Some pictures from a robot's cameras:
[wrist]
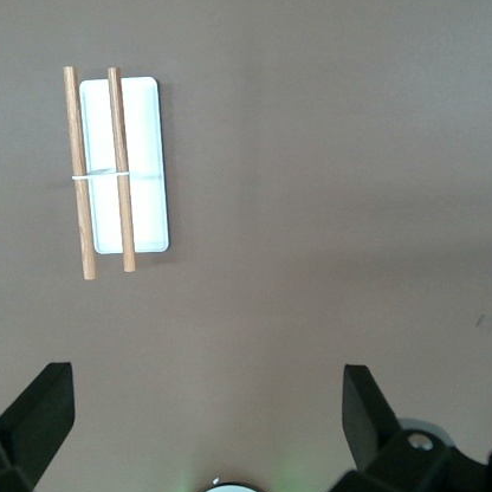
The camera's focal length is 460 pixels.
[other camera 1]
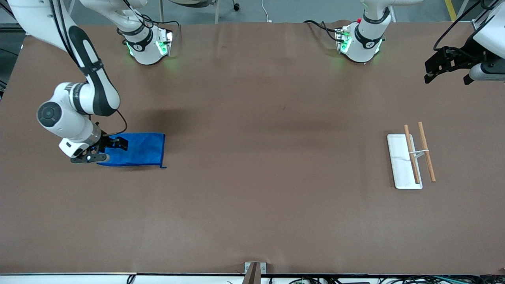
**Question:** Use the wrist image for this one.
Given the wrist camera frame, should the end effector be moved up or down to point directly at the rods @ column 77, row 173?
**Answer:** Up

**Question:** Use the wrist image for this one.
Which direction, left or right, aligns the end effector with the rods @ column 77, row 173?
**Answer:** Left

